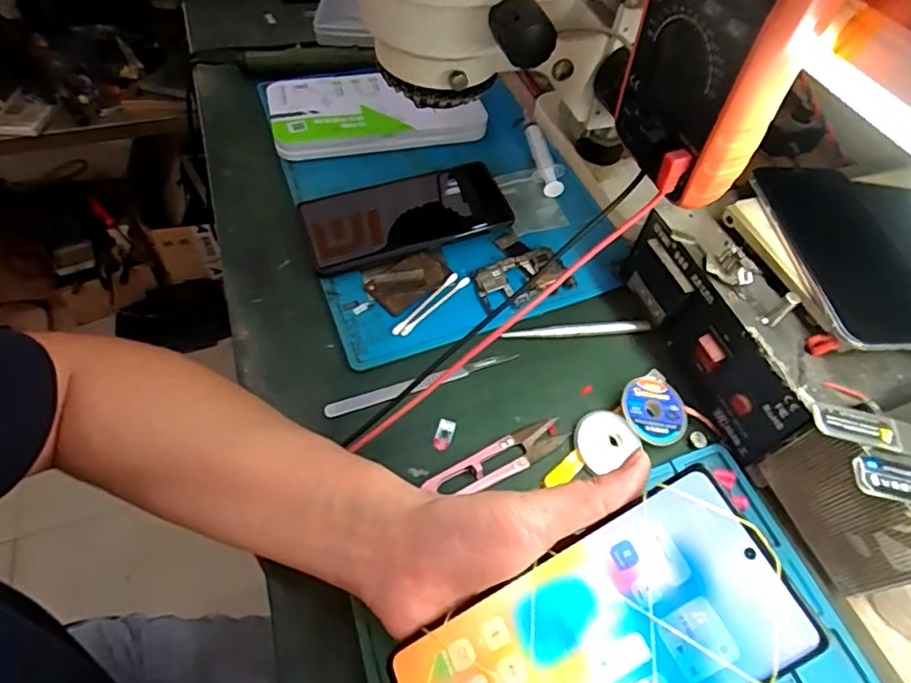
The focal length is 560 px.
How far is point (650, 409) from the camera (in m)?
0.37
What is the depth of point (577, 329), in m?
0.42
